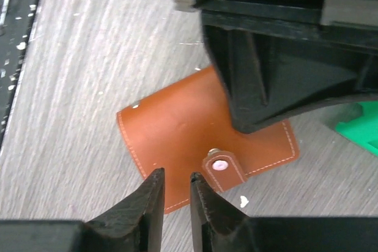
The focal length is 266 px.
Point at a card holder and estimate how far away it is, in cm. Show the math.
Pixel: (188, 126)
Opposite edges: (183, 78), (231, 188)
Apparent span = √((231 - 183)² + (188 - 78)²) = 120 px
Real span ≈ 7.9 cm
Depth = focal length · real span / apparent span = 266 · 7.9 / 120 = 17.5 cm
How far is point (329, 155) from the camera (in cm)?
19.5
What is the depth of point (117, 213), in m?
0.086
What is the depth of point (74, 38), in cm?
18.0
